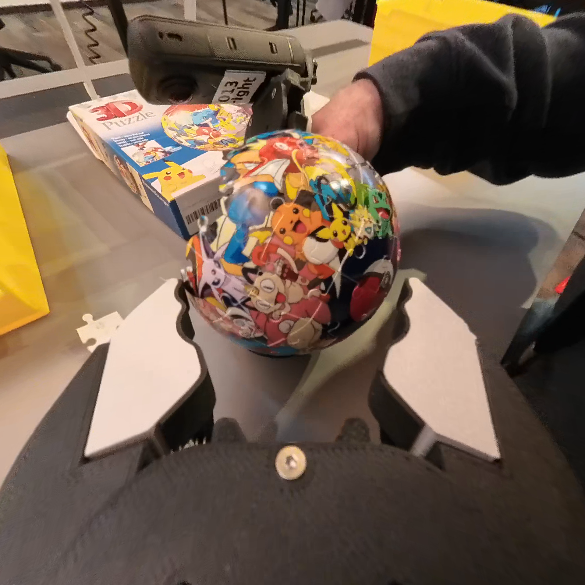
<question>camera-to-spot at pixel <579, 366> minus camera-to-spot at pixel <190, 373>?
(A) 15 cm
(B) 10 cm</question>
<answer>B</answer>
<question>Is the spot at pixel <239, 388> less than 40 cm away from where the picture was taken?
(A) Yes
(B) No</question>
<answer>A</answer>
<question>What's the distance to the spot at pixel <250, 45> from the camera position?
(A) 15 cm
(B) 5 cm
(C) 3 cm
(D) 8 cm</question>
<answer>A</answer>
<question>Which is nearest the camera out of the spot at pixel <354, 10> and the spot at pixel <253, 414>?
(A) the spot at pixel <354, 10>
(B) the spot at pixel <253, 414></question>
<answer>B</answer>
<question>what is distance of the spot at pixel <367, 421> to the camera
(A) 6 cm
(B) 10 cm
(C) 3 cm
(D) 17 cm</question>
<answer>D</answer>
